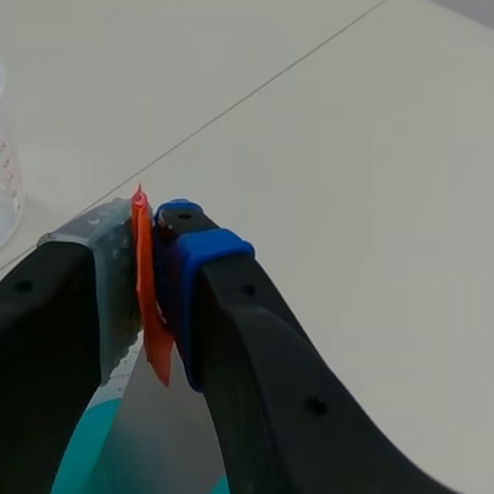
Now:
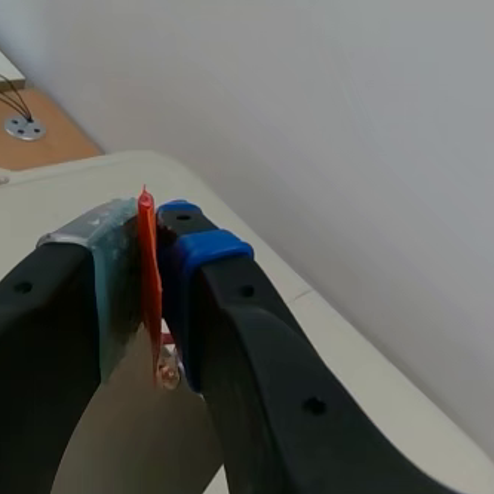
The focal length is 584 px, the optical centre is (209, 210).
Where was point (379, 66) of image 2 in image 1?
out of view
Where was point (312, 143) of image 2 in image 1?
out of view
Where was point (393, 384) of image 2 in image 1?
out of view
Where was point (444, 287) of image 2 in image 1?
out of view
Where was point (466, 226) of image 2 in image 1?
out of view
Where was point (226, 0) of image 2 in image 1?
out of view
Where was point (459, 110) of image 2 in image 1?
out of view
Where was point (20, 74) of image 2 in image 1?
out of view
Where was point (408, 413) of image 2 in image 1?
out of view
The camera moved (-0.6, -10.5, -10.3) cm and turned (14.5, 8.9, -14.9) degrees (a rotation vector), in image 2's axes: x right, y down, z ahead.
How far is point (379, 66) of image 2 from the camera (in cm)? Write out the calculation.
In image 1: out of view, so can't triangulate
Depth by eye ≈ 66.3 cm
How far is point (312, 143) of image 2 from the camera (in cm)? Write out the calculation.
In image 1: out of view, so can't triangulate
Depth by eye ≈ 75.2 cm
